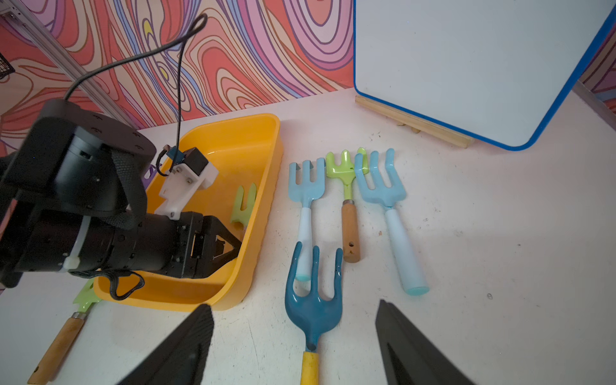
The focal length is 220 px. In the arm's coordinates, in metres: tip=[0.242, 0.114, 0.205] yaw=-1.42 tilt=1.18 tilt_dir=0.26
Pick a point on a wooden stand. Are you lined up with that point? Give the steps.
Wooden stand: pixel (458, 139)
Where the gripper would land, going straight down: (344, 360)
Offset right in the picture ≈ 0.201 m
Offset up in the picture ≈ 0.236 m
Picture right, in the arm's axes = (cos(yaw), sin(yaw)) = (cos(-1.42), sin(-1.42)) = (0.150, -0.989)
Picture up, in the arm's axes = (-sin(yaw), cos(yaw)) = (0.989, 0.150)
Move = offset right × picture right + offset up × picture up = 0.201 × (0.150, -0.989) + 0.236 × (0.989, 0.150) = (0.264, -0.163) m
New position = tip + move = (0.242, 0.114) + (0.264, -0.163) = (0.506, -0.049) m
Length of the move = √(0.264² + (-0.163)²) = 0.310 m
Lined up (within 0.02 m)? 0.310 ≥ 0.02, so no
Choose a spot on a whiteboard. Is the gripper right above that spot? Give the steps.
Whiteboard: pixel (480, 66)
Where the gripper would land, going straight down: (344, 360)
Offset right in the picture ≈ 0.211 m
Offset up in the picture ≈ 0.256 m
Picture right, in the arm's axes = (cos(yaw), sin(yaw)) = (cos(-1.42), sin(-1.42)) = (0.150, -0.989)
Picture up, in the arm's axes = (-sin(yaw), cos(yaw)) = (0.989, 0.150)
Move = offset right × picture right + offset up × picture up = 0.211 × (0.150, -0.989) + 0.256 × (0.989, 0.150) = (0.285, -0.170) m
New position = tip + move = (0.242, 0.114) + (0.285, -0.170) = (0.527, -0.056) m
Length of the move = √(0.285² + (-0.170)²) = 0.332 m
Lined up (within 0.02 m)? 0.332 ≥ 0.02, so no
